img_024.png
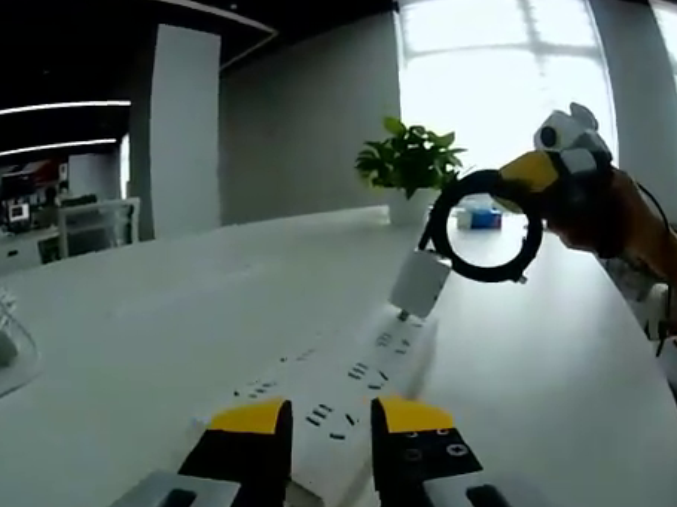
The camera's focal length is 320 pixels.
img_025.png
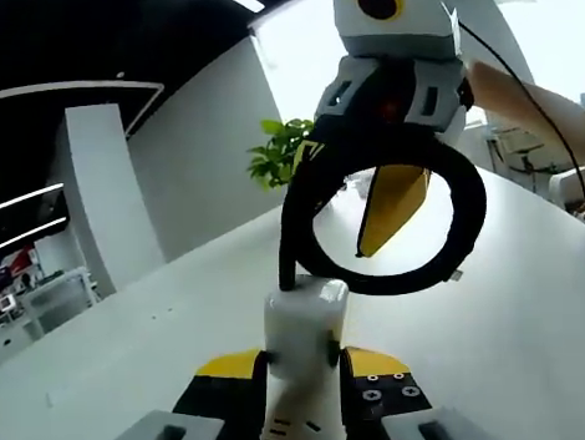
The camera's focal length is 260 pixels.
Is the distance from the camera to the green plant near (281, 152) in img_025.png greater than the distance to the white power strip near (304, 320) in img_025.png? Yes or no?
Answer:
yes
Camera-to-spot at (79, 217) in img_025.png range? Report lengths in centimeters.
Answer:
Its depth is about 216.0 cm.
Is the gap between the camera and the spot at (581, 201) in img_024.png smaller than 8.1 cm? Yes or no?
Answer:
no
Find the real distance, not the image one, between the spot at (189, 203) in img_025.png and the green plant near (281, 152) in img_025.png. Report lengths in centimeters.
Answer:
257.2 cm
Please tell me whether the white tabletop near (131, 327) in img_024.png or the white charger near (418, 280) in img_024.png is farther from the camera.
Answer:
The white tabletop is more distant.
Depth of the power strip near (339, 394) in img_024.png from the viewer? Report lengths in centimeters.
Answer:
I'd estimate 17.0 cm.
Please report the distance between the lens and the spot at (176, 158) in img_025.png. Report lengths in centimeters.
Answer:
Close to 302.7 cm.
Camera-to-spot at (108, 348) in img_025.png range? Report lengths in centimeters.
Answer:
Looks like 30.1 cm.
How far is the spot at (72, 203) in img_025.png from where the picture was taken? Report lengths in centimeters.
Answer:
The depth is 217.3 cm.
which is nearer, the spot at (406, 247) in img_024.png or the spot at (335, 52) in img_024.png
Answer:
Should be the spot at (406, 247) in img_024.png.
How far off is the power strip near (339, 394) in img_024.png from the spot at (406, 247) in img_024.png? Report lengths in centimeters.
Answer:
Just about 52.8 cm.
